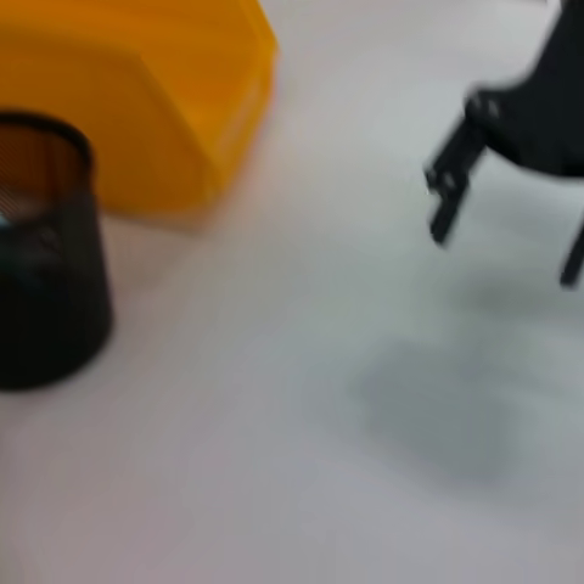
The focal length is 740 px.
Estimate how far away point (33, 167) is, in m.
0.340
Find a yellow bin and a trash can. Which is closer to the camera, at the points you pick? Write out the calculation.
Yellow bin: at (196, 94), depth ≈ 50.4 cm
Trash can: at (55, 298), depth ≈ 31.6 cm
Compare the depths: 31.6 < 50.4
Answer: trash can
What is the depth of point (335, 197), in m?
0.467
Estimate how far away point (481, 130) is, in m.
0.313
